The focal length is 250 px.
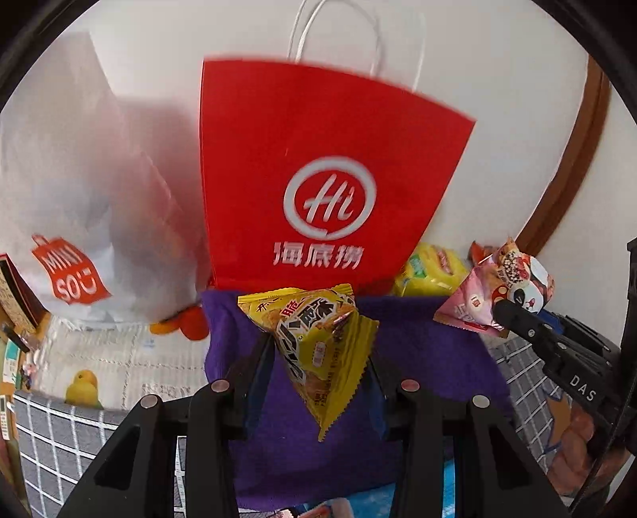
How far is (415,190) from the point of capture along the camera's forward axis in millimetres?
217

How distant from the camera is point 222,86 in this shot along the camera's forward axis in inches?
5.04

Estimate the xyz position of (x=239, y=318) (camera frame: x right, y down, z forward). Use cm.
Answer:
(-8.4, 6.3, 24.7)

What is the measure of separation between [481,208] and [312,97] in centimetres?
41.4

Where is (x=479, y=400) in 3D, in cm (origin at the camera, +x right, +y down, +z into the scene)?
(5.5, 4.6, 5.8)

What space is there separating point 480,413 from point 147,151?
1.085 ft

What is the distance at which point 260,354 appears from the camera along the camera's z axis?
0.09 m

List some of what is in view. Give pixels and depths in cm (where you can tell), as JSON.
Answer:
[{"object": "red paper bag", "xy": [318, 179], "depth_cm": 20.0}, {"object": "pink snack pack", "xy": [498, 291], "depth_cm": 14.6}, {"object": "white plastic bag", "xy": [71, 191]}]

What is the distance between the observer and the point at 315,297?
4.10 inches

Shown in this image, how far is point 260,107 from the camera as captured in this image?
0.15 metres

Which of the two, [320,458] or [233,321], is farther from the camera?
[233,321]

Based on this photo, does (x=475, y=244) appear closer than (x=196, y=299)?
No

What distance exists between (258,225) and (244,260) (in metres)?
0.05

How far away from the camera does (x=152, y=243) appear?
0.19 metres

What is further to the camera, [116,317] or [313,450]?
[116,317]

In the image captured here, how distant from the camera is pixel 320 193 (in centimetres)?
21.0

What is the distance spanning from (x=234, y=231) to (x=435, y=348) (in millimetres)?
283

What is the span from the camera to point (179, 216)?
9.22 inches
